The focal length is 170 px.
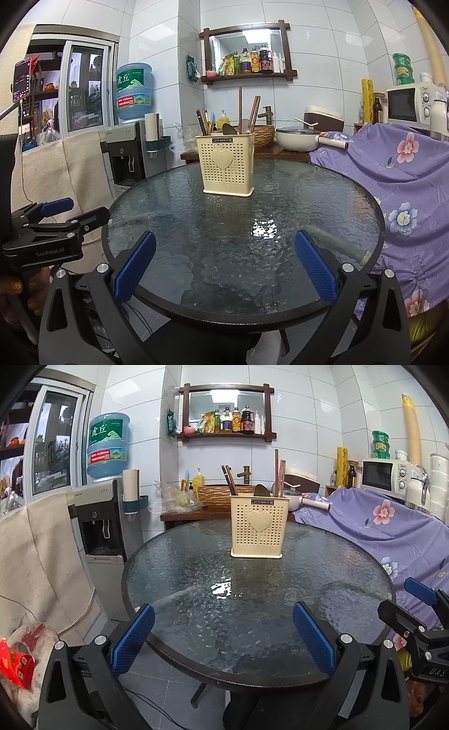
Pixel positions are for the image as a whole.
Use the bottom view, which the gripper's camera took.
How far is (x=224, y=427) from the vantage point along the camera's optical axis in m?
1.03

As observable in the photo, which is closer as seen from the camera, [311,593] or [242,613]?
[242,613]

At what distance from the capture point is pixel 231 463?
1.23 meters

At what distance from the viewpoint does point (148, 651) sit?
85.8cm

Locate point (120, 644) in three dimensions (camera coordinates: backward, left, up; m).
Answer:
(-0.065, 0.051, -0.044)

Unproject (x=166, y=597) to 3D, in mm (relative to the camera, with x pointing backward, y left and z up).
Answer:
(-300, 106, -79)

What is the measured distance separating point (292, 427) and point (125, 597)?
1.58 m

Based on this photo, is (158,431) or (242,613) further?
(158,431)

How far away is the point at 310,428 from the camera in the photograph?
1.05 metres

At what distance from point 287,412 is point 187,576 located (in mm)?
1516

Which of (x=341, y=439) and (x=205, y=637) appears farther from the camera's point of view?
(x=341, y=439)

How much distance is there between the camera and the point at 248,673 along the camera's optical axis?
0.545ft

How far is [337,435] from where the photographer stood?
103.7cm

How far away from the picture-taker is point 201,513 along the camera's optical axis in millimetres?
948

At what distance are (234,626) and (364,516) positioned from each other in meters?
1.05

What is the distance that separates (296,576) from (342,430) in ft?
5.42

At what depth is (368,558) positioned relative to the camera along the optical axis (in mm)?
422
